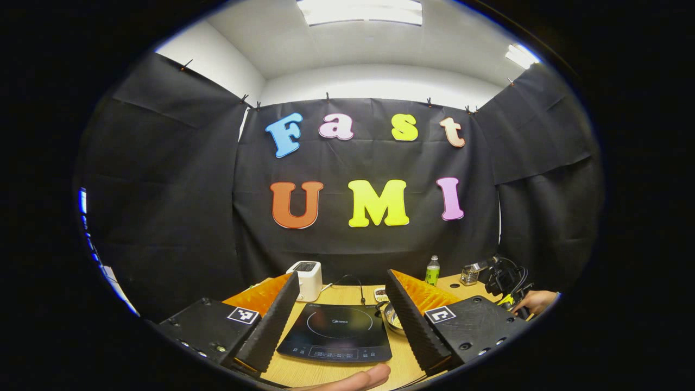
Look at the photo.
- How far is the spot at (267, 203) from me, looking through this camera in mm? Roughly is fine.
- 965 mm
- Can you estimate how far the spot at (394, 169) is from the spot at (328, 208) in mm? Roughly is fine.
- 483 mm
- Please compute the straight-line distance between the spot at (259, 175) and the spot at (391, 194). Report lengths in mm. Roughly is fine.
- 828 mm
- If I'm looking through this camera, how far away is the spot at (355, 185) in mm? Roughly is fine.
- 1010 mm
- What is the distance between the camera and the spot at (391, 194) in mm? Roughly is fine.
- 1008 mm
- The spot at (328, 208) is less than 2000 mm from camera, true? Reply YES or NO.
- YES
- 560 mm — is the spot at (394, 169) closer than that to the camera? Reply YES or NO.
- NO
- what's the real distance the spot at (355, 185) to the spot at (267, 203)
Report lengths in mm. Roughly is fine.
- 541 mm
